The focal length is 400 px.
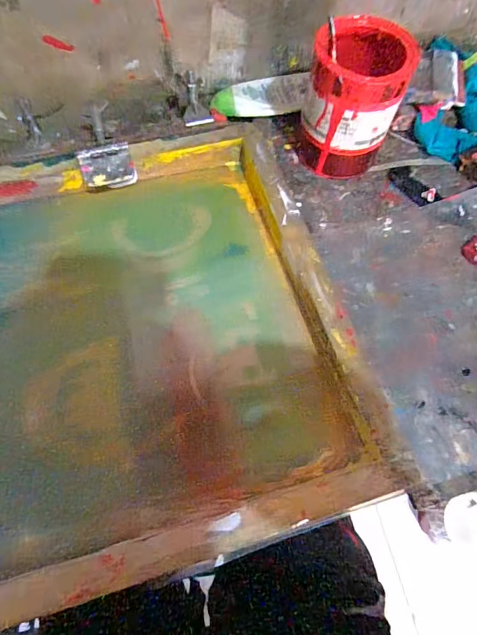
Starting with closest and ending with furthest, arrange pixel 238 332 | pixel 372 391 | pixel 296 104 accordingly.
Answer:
pixel 372 391, pixel 238 332, pixel 296 104

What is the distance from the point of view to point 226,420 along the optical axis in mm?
389

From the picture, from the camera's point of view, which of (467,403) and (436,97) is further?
(436,97)

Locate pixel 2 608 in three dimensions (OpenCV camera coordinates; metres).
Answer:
(-0.176, 0.216, 0.298)

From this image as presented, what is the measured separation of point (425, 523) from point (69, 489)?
0.852 metres

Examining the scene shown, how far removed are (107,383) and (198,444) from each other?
0.113m

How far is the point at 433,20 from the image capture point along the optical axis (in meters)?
0.555

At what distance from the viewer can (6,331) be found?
0.432 metres

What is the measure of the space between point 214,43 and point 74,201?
0.278m

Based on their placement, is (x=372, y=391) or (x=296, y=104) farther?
(x=296, y=104)

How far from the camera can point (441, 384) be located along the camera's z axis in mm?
406

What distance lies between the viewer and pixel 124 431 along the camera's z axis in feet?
1.282

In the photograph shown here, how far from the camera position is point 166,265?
46.9 centimetres

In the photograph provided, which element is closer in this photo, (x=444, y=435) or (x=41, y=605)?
(x=41, y=605)

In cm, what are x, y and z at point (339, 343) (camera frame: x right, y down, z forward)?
(9.9, 2.6, 39.3)

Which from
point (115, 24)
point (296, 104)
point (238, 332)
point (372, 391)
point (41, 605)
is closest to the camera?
point (41, 605)

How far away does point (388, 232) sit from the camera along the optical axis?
491mm

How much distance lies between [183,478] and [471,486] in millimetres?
269

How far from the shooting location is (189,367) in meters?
0.416

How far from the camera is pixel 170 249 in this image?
1.572 ft

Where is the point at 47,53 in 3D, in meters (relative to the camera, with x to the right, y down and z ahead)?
(-0.233, -0.322, 0.490)

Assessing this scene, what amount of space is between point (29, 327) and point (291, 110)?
0.432 m

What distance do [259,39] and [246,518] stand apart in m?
0.575
